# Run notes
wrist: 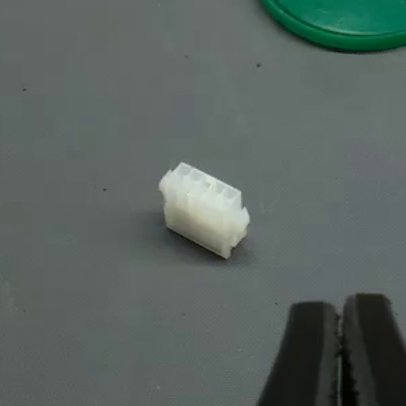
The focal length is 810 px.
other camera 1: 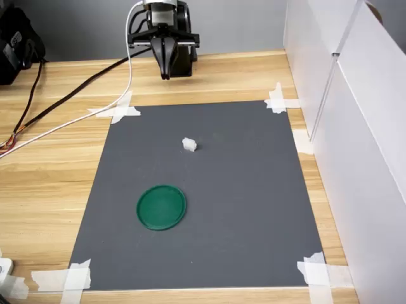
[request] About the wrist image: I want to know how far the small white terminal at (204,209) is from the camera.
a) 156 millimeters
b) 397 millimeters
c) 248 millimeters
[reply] c)
